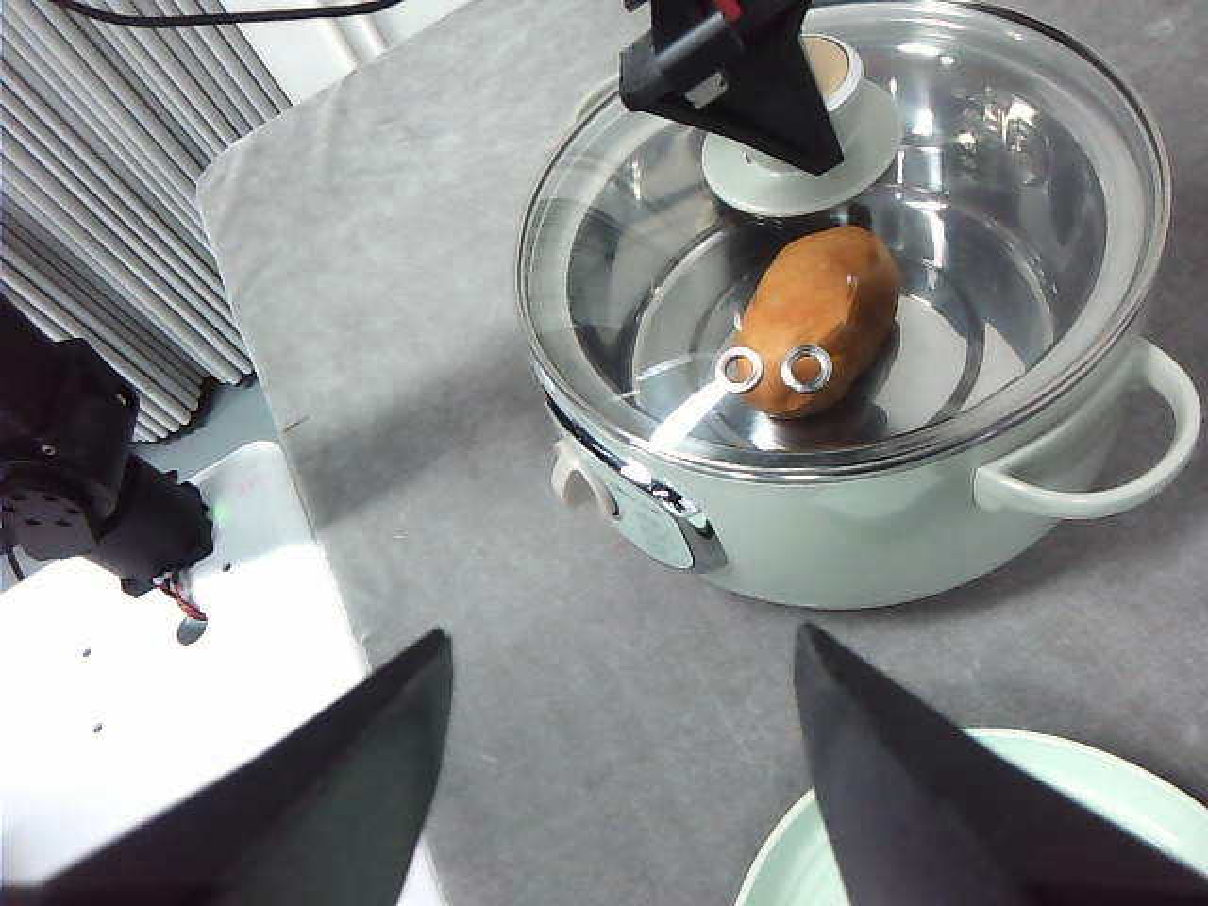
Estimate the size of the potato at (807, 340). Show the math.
Real size ≈ 8.9 cm
Edge pixels: (771, 413), (863, 229)
Size in pixels = √((863 − 771)² + (413 − 229)²) = 206 px
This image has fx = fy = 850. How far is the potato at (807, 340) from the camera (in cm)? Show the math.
Distance from the camera = focal length × real size ÷ size in pixels = 850 × 8.9 ÷ 206 = 36.7 cm
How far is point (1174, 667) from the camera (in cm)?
33.8
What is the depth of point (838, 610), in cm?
38.6
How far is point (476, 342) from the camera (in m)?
0.532
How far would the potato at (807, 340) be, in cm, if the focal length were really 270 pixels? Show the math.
Distance from the camera = focal length × real size ÷ size in pixels = 270 × 8.9 ÷ 206 = 11.7 cm
